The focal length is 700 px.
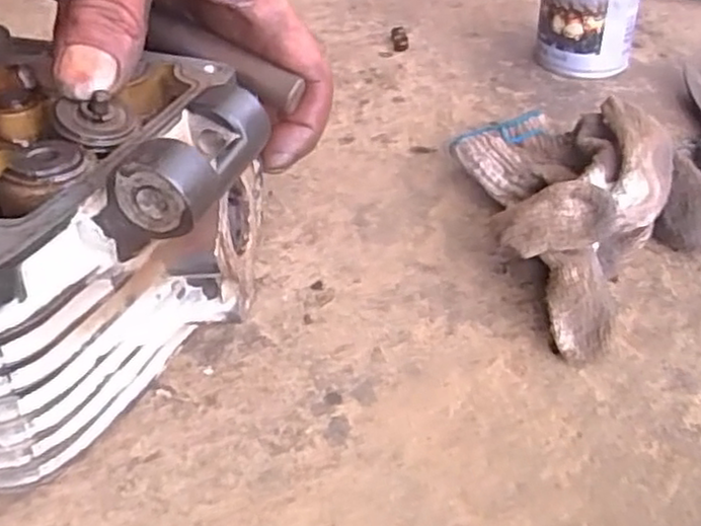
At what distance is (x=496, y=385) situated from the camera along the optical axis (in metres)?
0.25

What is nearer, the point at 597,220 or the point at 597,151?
the point at 597,220

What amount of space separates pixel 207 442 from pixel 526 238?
136 mm

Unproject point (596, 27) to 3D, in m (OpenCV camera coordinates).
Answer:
(0.160, -0.153, 0.429)

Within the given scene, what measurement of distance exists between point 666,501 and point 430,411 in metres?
0.08

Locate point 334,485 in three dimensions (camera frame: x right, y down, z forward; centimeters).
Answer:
(-0.4, 6.8, 22.4)

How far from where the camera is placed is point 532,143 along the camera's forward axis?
1.124 ft

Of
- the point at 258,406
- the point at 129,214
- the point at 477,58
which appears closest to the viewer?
the point at 129,214

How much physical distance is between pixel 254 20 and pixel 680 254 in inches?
8.36

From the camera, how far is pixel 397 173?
36.1 cm

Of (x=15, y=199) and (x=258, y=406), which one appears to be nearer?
(x=15, y=199)

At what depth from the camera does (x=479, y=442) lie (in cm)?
23.4

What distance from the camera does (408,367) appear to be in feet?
0.85

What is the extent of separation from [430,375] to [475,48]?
0.33m

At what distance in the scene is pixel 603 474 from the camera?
0.732ft

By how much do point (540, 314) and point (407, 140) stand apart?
0.15 metres

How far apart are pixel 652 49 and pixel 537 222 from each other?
31.1cm

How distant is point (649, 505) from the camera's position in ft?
0.70

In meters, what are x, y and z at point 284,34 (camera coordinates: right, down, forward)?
(-0.026, -0.093, 0.284)

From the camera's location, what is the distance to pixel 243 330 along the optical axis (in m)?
0.28

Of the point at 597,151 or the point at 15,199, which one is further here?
the point at 597,151

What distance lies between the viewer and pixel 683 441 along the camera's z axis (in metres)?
0.23

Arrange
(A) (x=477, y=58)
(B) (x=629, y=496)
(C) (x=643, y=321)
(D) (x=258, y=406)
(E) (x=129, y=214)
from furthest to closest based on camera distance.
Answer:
(A) (x=477, y=58)
(C) (x=643, y=321)
(D) (x=258, y=406)
(B) (x=629, y=496)
(E) (x=129, y=214)
